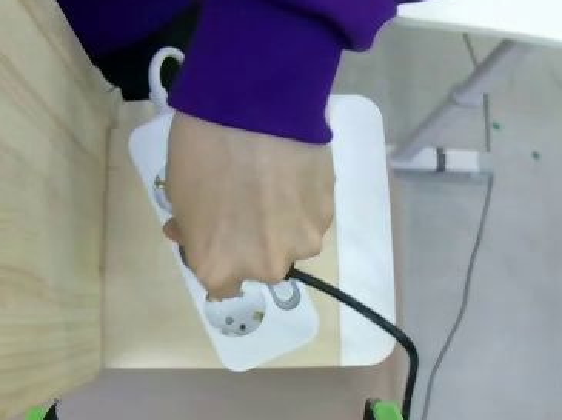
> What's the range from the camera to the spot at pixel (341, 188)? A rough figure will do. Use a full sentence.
The spot at pixel (341, 188) is at a depth of 40cm.
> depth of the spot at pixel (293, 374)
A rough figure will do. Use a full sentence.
The spot at pixel (293, 374) has a depth from the camera of 43cm.
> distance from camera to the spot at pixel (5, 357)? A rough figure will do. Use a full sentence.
The spot at pixel (5, 357) sits 20cm from the camera.
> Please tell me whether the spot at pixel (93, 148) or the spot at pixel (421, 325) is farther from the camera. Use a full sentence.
Comparing the spot at pixel (93, 148) with the spot at pixel (421, 325), the object at greater depth is the spot at pixel (421, 325).
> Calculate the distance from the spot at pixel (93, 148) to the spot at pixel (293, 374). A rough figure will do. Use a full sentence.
The spot at pixel (93, 148) and the spot at pixel (293, 374) are 23cm apart.
